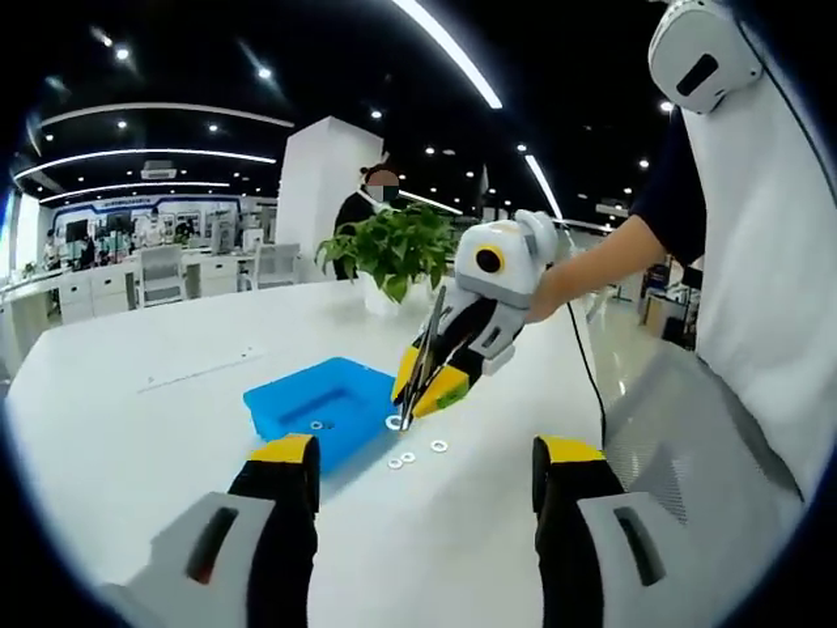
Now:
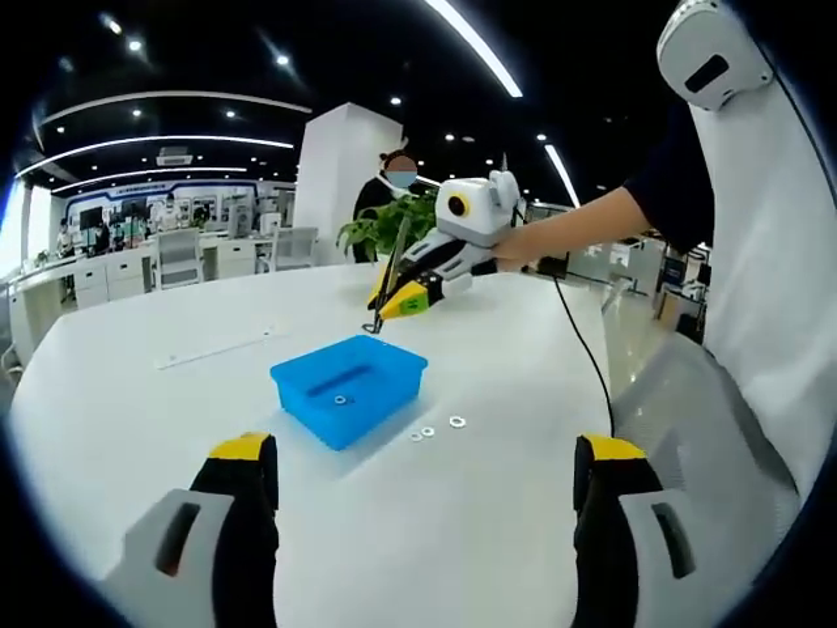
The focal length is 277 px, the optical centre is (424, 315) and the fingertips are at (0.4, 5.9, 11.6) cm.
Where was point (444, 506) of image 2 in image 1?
[426, 536]
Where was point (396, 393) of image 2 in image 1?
[375, 417]
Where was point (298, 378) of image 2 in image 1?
[272, 404]
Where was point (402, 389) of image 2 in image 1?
[380, 413]
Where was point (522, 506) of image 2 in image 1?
[510, 533]
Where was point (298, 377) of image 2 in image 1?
[272, 402]
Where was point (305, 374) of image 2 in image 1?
[279, 399]
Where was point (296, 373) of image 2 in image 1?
[270, 398]
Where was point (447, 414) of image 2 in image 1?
[429, 438]
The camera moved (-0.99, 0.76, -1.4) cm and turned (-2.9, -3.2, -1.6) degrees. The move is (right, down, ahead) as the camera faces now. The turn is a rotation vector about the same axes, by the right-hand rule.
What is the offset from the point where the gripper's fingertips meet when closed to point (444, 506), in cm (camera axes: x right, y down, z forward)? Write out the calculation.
In image 1: (426, 536)
Lens distortion: too large to triangulate
Depth ≈ 20.0 cm
Right of the camera ≈ 1.7 cm
Down from the camera ≈ 16.9 cm
Offset = (right, down, depth) - fingertips = (1.7, 16.9, 20.0) - (0.4, 5.9, 11.6) = (1.3, 11.0, 8.4) cm
Between the fingers? no
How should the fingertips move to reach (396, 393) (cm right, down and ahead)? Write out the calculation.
In image 1: (375, 417)
Lens distortion: small
Corrected for the turn = (375, 417) rotated by (2.9, 3.2, 1.6) degrees = (389, 399)
Parallax in x = 389 - 396 = -7 px, too small to triangulate
Depth ≈ 32.0 cm
Right of the camera ≈ -3.3 cm
Down from the camera ≈ 9.3 cm
Offset = (right, down, depth) - fingertips = (-3.3, 9.3, 32.0) - (0.4, 5.9, 11.6) = (-3.7, 3.4, 20.4) cm
Between the fingers? no
